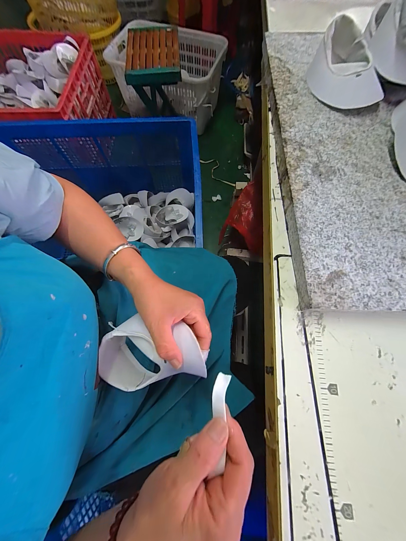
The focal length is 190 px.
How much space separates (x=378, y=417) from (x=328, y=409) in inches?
2.08

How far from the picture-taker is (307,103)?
0.332 metres

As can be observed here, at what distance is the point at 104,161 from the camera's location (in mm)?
842

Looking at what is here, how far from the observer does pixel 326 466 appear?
0.189 m

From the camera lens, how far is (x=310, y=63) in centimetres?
36.1

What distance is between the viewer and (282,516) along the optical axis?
0.178 meters

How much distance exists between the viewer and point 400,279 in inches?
8.96

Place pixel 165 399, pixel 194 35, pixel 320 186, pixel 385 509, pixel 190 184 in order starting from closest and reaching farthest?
pixel 385 509, pixel 320 186, pixel 165 399, pixel 190 184, pixel 194 35

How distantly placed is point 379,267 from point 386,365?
0.372 ft

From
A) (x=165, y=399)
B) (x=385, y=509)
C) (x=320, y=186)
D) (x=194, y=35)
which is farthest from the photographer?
(x=194, y=35)

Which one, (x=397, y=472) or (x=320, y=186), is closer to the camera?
(x=397, y=472)

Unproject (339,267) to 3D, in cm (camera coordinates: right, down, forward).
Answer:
(16.6, -0.4, 23.3)

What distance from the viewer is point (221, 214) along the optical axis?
1152 millimetres

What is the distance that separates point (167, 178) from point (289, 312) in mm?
904

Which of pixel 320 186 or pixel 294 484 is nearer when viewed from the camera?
pixel 294 484

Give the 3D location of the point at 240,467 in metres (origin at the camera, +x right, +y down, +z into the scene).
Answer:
(0.029, 0.152, 0.147)

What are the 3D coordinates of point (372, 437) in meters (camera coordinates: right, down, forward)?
(0.176, 0.174, 0.198)

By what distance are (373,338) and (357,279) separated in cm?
7.4

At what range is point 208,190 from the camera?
3.947 ft

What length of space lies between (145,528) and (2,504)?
0.101 metres

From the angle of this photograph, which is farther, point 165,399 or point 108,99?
point 108,99

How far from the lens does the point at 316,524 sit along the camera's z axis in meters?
0.175

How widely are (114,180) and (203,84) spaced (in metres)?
0.716
